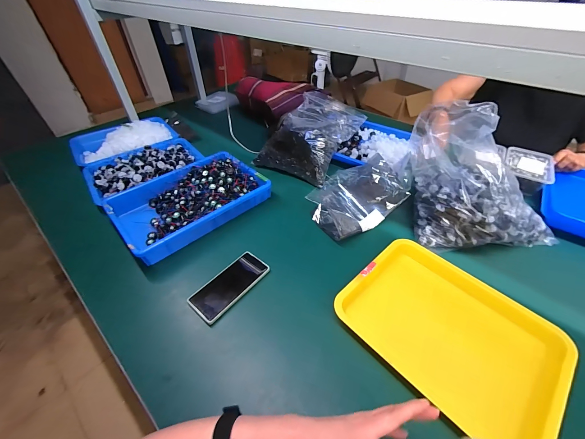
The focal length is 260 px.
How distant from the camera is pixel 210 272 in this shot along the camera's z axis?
53.2 cm

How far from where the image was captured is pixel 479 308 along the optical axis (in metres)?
0.489

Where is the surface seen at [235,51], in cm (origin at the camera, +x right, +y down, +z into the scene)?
(-45.7, -135.1, 205.5)

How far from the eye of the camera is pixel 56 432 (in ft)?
2.904

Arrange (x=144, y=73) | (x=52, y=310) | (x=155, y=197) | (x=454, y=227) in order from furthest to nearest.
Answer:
(x=144, y=73) > (x=52, y=310) > (x=155, y=197) > (x=454, y=227)

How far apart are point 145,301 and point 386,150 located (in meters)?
0.746

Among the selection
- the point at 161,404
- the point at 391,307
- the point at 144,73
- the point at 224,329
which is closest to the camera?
the point at 161,404

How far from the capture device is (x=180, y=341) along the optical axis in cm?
44.7

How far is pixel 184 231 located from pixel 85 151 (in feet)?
1.480

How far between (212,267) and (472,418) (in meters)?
0.499

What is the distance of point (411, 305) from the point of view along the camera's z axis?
512 millimetres

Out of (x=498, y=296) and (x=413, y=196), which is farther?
(x=413, y=196)

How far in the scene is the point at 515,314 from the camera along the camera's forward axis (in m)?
0.463

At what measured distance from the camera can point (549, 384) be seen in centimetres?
39.3

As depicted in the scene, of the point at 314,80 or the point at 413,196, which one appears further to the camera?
the point at 314,80

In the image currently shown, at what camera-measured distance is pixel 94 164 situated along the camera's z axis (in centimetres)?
66.2

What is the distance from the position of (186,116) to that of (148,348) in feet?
2.671

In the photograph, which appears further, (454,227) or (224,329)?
(454,227)

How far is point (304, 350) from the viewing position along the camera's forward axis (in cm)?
42.5

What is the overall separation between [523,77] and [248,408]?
0.534 meters

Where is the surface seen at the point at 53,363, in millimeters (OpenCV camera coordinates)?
(-846, 511, 906)

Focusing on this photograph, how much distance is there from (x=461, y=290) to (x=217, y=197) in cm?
56.4

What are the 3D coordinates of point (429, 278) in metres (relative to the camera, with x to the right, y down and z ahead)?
(0.284, 0.123, 0.530)
